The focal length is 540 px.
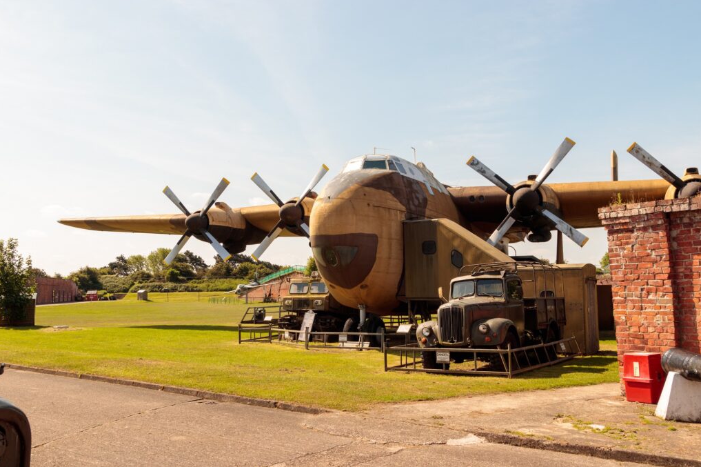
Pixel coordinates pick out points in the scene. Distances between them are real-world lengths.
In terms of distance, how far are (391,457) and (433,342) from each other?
24.3 ft

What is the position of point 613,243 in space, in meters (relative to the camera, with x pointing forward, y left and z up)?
(9.18, -4.46, -0.18)

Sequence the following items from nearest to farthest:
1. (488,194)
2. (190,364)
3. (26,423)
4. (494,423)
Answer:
(26,423)
(494,423)
(190,364)
(488,194)

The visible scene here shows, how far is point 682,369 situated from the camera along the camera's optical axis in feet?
24.9

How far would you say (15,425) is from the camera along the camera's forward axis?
146 inches

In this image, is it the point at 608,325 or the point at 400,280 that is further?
the point at 608,325

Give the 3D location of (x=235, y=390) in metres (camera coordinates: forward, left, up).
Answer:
(10.10, 2.15, -2.94)

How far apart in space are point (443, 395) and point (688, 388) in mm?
3860

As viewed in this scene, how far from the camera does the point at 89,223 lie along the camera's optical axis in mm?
32792

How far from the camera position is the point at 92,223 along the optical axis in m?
32.7

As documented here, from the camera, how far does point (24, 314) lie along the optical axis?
103ft

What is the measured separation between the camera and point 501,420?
301 inches

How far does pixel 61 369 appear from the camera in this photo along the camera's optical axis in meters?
13.0

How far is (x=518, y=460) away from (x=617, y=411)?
298cm

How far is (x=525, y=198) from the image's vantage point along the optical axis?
21.4m

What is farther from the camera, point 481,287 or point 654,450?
point 481,287

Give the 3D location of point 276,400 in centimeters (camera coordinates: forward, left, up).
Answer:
(921, 127, -284)

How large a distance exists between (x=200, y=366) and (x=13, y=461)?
10.0 metres

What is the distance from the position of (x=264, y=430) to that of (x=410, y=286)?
12229 millimetres

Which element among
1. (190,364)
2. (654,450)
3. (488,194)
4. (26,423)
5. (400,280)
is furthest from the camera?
(488,194)

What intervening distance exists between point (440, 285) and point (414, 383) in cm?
768

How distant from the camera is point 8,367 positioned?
44.9 ft
